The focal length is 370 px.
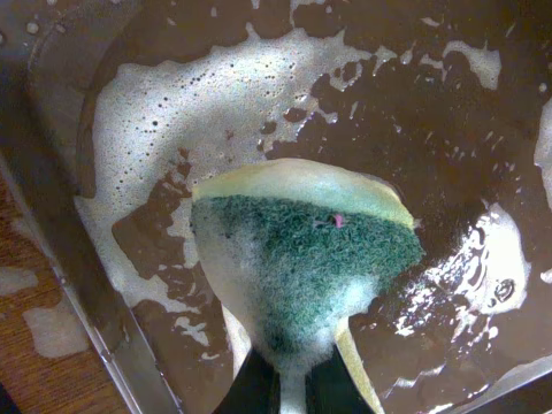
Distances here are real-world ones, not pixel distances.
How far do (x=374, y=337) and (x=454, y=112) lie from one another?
0.413ft

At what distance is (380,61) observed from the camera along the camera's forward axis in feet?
0.532

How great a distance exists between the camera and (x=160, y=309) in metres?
0.173

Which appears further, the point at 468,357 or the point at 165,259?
the point at 468,357

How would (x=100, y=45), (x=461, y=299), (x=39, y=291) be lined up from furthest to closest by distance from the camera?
(x=461, y=299), (x=39, y=291), (x=100, y=45)

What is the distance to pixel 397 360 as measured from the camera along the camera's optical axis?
0.695 feet

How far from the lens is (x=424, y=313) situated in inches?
8.13

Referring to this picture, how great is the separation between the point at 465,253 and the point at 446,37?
0.113m

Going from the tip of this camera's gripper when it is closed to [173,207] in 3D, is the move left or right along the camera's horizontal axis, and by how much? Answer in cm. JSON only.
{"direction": "left", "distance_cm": 4.8}

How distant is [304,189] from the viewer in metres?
0.079

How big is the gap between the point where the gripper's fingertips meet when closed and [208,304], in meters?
0.091

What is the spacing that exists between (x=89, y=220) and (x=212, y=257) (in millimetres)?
96

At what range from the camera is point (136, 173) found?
155 mm

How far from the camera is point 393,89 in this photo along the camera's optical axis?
0.167m

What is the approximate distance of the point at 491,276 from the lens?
20.9cm

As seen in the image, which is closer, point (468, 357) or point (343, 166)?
point (343, 166)

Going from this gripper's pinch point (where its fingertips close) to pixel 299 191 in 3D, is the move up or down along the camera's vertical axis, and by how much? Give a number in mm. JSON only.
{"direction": "up", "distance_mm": 37}

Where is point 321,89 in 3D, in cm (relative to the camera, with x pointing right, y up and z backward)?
(2.0, 5.1, -16.0)

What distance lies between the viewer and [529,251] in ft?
0.689

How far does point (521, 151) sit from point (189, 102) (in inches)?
6.69

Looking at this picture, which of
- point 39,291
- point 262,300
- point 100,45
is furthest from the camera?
point 39,291

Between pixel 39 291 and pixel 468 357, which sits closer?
pixel 39 291

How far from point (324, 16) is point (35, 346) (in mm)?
188

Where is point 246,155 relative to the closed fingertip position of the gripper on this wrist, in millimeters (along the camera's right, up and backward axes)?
(-17, 56, -67)

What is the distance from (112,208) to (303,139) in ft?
0.279

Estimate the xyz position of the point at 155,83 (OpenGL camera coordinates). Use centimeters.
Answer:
(-4.6, 4.8, -14.7)

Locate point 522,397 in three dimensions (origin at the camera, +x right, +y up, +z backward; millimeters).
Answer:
(164, -127, -237)
